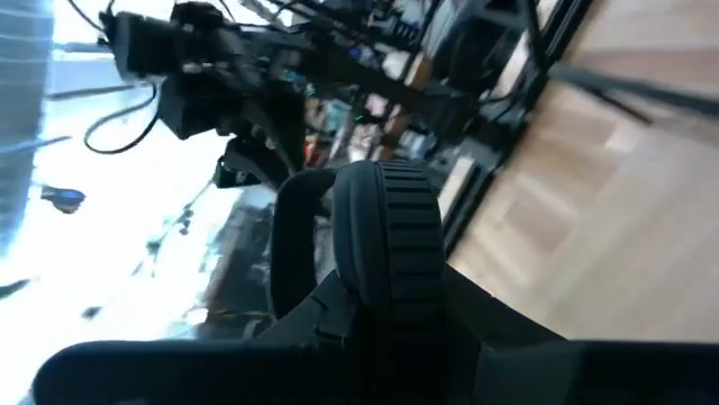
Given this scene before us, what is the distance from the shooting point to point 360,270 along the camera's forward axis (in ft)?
0.255

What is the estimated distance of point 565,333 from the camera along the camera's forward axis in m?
0.390

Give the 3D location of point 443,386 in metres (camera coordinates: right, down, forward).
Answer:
(0.017, 0.037, 0.074)

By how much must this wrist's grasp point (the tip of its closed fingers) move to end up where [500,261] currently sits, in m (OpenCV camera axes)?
(0.224, 0.076, 0.505)

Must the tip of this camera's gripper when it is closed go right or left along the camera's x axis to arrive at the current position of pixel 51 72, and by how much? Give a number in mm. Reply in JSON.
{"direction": "left", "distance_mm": 1833}

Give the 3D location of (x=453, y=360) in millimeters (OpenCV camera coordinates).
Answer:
(17, 29, 69)

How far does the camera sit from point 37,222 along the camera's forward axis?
2.890 meters

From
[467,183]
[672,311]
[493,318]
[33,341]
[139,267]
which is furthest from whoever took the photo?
[139,267]

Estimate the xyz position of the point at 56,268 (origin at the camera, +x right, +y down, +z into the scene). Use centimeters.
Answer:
(-264.0, 54.3, 311.4)

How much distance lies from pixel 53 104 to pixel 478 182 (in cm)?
342.3

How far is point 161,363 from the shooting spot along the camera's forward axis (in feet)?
0.112

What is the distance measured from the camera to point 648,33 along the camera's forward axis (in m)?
0.480

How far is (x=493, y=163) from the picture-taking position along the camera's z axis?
69.4 cm

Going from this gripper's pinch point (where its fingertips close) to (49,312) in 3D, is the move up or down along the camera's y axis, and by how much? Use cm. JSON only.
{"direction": "down", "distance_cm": 89.4}

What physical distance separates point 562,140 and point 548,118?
0.066 m

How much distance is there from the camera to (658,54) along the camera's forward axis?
454 millimetres

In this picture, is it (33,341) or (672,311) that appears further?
(33,341)

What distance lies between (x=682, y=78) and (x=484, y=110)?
30.9 cm

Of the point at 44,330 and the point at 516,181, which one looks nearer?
the point at 516,181

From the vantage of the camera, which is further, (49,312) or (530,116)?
(49,312)

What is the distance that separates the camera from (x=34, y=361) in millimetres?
2979

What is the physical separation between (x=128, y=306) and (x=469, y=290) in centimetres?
472.7

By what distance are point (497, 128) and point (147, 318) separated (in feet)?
14.659

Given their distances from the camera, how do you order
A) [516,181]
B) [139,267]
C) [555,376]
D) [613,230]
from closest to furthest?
[555,376] → [613,230] → [516,181] → [139,267]

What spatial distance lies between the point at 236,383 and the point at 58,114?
149.92 inches

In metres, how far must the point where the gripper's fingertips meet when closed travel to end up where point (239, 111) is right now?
0.305

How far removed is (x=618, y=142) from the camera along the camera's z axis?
0.467 meters
